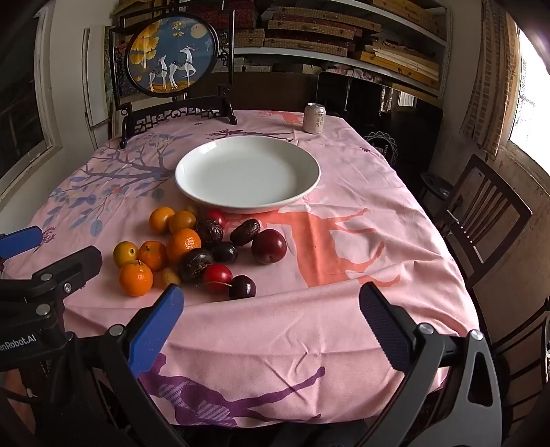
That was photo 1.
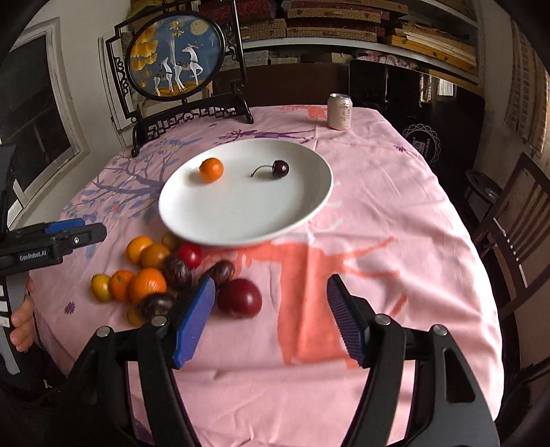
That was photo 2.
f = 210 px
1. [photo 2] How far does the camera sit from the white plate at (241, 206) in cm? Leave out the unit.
28.8
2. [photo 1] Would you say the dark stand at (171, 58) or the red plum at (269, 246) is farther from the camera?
dark stand
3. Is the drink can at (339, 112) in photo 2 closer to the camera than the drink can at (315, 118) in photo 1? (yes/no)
Yes.
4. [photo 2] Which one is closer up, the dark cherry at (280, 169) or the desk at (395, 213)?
desk
